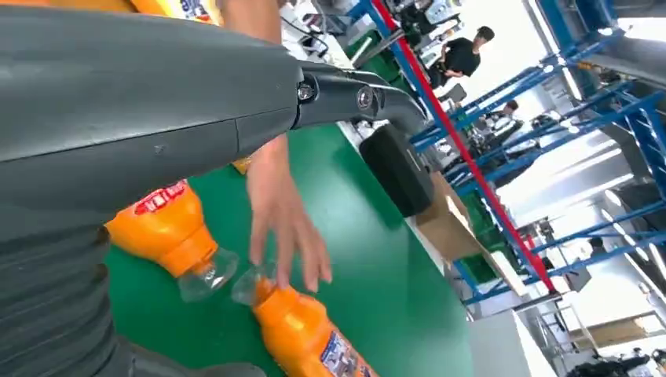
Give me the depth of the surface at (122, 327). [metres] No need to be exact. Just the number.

0.28

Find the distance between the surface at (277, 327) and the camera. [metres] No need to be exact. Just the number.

0.35

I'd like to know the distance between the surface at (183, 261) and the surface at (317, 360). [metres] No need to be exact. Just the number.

0.17

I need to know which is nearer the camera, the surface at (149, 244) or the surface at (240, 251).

surface at (149, 244)

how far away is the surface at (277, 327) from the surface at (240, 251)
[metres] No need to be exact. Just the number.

0.11

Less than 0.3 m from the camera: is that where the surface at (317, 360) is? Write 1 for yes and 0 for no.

0

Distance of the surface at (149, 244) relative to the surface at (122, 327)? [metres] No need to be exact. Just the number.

0.07

